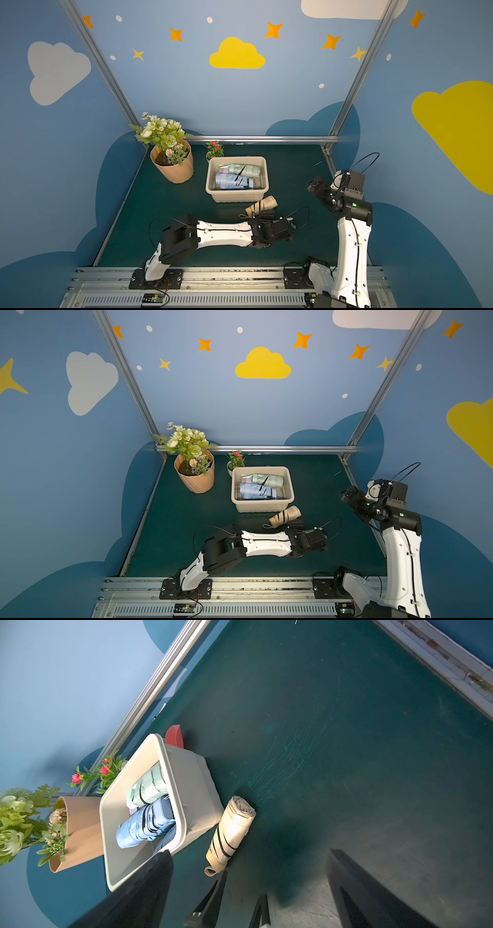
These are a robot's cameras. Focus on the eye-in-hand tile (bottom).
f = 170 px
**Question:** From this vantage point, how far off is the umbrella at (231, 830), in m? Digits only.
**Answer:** 0.353

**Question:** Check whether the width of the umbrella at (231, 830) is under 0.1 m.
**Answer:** Yes.

